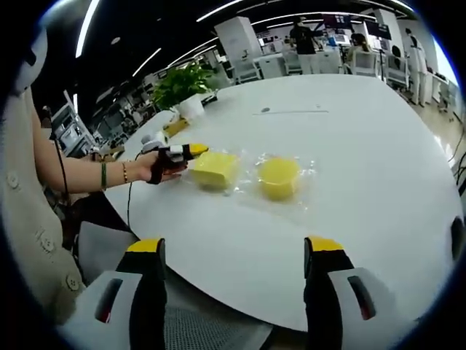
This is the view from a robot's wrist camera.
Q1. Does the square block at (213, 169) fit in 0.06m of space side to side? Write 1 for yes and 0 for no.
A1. 0

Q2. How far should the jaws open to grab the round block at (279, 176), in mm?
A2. 71mm

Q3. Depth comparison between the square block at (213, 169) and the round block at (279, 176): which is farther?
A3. The square block

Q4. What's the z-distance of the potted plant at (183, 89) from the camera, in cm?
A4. 68.3cm

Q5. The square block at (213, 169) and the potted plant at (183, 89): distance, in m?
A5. 0.584m

